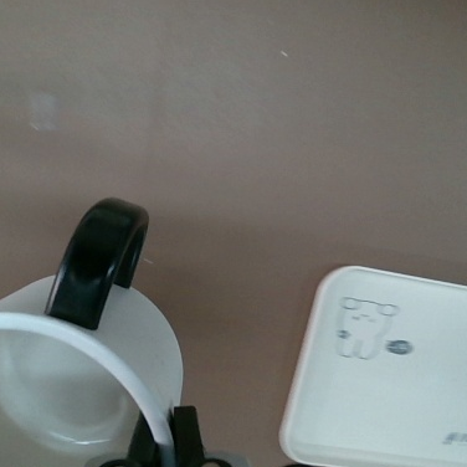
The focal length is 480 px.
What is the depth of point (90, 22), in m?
0.405
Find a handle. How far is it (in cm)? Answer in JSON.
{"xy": [106, 245], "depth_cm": 13.6}
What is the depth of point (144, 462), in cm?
12.5
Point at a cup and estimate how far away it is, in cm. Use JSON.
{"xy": [31, 383], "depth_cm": 19.8}
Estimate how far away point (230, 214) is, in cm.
45.2
